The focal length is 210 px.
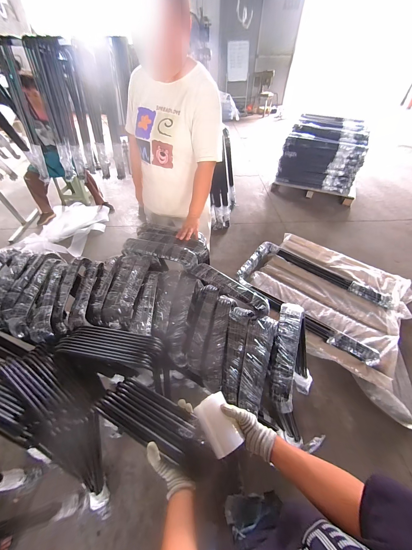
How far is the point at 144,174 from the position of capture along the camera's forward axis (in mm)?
1028

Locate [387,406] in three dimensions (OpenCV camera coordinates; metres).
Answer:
(1.033, 0.748, 1.192)

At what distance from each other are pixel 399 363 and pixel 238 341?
4.179 feet

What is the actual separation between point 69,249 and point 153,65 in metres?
1.715

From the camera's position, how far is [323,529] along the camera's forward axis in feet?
0.769

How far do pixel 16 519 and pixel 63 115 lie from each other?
2.274 metres

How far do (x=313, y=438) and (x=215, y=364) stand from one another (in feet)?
3.125

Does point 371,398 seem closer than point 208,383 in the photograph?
No

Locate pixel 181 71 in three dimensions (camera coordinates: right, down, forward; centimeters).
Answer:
(-9.2, -77.3, 79.4)

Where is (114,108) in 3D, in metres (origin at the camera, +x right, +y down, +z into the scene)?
(-0.677, -1.223, 1.541)

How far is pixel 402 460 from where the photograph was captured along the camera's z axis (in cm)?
100.6

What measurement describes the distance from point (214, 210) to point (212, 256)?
0.480 m

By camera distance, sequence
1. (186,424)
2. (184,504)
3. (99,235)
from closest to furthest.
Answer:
(184,504) < (186,424) < (99,235)

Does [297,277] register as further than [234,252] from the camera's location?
No

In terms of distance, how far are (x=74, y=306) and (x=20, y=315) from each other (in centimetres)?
15.2

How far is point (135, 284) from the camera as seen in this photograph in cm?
81.1

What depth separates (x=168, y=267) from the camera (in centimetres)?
144.9

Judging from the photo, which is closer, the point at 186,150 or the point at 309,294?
the point at 186,150

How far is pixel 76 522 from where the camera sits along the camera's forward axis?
2.968 feet

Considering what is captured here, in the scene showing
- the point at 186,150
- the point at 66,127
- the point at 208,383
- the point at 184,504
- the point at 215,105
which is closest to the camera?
the point at 184,504

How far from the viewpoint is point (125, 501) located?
0.998 meters

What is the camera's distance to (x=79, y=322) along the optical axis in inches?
27.60

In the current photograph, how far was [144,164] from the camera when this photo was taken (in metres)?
0.980
